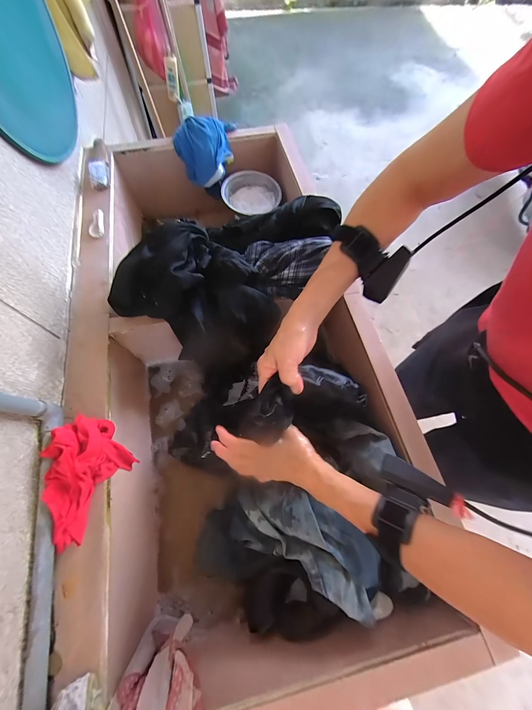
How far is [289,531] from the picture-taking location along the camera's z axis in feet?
1.29

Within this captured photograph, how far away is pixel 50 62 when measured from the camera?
474mm

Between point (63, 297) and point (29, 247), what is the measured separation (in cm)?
9.2

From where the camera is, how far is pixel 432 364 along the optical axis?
46.5 cm

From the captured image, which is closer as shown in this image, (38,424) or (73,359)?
(38,424)

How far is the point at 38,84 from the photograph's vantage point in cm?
45.8

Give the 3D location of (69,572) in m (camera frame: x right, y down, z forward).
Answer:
(-0.258, 0.285, 0.343)

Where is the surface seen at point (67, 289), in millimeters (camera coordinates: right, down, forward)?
(-382, -126, 505)

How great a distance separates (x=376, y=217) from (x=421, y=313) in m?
1.34

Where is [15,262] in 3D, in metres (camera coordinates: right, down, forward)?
(-0.372, -0.137, 0.388)

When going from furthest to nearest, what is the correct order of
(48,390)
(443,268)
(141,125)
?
(443,268) > (141,125) > (48,390)

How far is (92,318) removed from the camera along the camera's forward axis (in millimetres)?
489

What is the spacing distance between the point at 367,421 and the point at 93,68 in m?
1.02

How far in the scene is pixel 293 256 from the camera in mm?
484

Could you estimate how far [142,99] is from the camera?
44.62 inches

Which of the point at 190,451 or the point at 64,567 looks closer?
the point at 64,567

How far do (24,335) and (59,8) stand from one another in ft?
2.25

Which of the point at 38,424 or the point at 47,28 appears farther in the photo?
the point at 47,28

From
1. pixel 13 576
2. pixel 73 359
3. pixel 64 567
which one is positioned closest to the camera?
pixel 13 576

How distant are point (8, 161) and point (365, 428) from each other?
71.8 cm

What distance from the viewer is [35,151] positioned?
46.3 cm

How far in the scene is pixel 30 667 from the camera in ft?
0.96

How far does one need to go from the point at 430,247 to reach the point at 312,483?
170.1 cm
